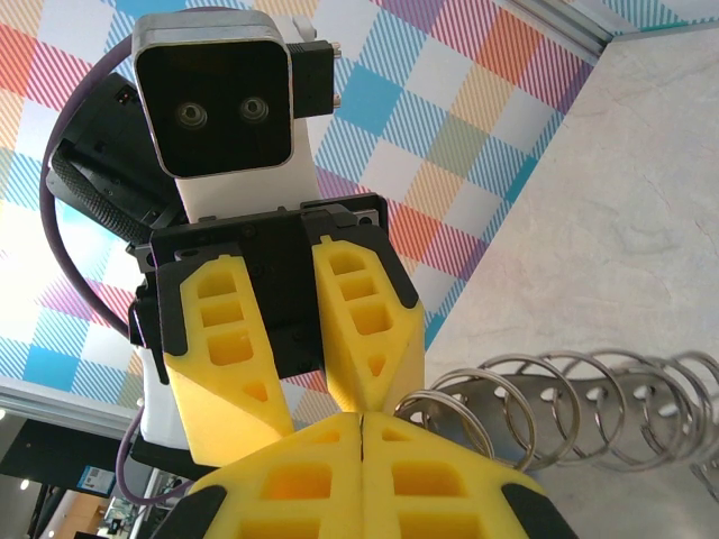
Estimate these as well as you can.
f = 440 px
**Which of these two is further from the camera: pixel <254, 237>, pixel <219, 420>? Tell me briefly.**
That would be pixel <254, 237>.

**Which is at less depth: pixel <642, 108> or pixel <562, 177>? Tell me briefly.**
Pixel <642, 108> is closer to the camera.

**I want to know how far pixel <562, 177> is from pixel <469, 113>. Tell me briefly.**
Straight line: 7.8 in.

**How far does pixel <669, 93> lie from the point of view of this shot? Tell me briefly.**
Depth: 21.0 in.

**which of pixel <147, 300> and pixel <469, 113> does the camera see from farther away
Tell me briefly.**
Pixel <469, 113>, by depth.

